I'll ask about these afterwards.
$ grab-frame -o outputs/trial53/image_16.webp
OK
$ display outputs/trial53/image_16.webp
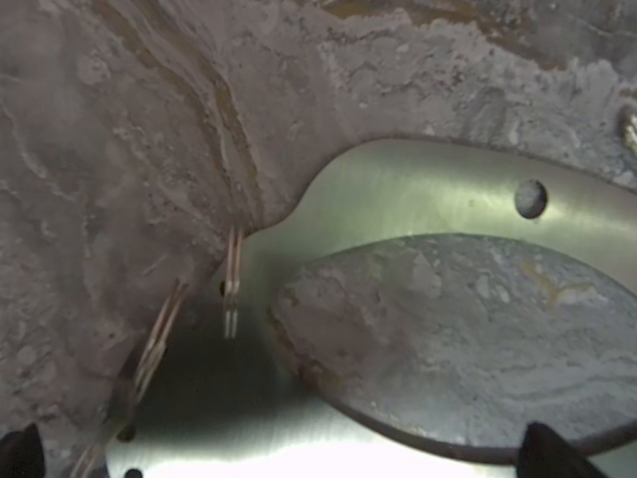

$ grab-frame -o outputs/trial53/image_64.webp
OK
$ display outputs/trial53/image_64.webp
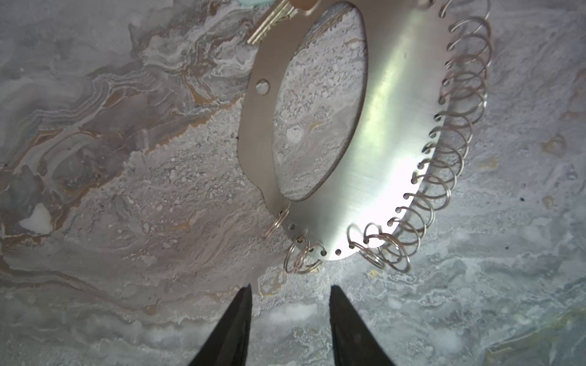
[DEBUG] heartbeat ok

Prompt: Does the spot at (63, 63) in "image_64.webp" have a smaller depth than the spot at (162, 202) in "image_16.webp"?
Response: No.

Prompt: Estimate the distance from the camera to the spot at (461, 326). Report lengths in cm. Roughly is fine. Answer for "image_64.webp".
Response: 14 centimetres.

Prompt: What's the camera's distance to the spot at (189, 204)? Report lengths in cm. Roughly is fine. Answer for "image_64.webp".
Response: 14 centimetres.

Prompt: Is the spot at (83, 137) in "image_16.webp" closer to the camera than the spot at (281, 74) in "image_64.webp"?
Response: Yes.

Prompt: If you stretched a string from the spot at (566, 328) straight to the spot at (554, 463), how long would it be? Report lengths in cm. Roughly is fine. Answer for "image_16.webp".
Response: 5 centimetres.

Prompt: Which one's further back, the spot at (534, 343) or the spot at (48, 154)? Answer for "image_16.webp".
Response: The spot at (534, 343).

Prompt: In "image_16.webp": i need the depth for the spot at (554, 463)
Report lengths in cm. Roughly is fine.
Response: 9 centimetres.

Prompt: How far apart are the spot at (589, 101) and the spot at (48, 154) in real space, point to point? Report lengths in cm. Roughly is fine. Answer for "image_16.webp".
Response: 13 centimetres.

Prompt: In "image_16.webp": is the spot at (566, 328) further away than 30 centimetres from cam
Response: No.

